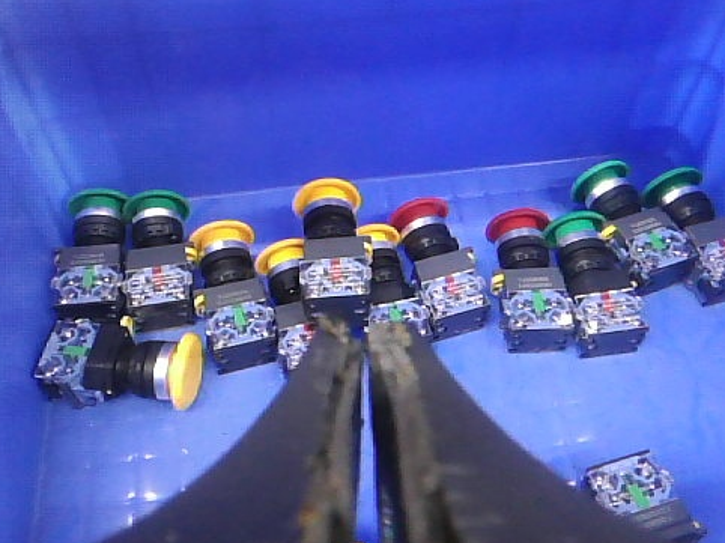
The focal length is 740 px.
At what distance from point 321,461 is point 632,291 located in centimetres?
35.9

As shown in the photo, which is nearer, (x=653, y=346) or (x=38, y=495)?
(x=38, y=495)

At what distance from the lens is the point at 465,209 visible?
1.540 ft

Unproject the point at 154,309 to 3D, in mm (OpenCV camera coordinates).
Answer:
(-108, 19, 390)

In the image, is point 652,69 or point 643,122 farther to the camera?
point 643,122

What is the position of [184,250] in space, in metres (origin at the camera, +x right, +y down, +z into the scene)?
(-0.098, -0.012, 0.408)

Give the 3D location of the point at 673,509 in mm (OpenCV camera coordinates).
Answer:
(134, 102, 333)

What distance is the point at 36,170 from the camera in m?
0.393

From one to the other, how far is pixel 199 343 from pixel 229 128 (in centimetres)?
12.5

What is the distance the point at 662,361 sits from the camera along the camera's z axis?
1.328 feet

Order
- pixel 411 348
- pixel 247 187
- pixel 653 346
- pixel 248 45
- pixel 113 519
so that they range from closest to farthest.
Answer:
pixel 411 348 < pixel 113 519 < pixel 248 45 < pixel 653 346 < pixel 247 187

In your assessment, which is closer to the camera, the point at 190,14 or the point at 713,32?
the point at 190,14

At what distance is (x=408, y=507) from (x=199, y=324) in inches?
13.52

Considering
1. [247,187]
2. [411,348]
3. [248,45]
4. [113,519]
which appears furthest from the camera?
[247,187]

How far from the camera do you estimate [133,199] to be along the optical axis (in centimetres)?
42.0

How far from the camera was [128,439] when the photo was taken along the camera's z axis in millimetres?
375

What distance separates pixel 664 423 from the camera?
38.4 centimetres

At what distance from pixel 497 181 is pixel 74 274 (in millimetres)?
262

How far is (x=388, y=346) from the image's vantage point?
0.102 metres

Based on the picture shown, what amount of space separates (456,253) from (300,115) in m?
0.119

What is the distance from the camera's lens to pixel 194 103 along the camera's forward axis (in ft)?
1.320

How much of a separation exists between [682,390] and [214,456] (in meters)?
0.241

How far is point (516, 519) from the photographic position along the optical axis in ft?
0.205
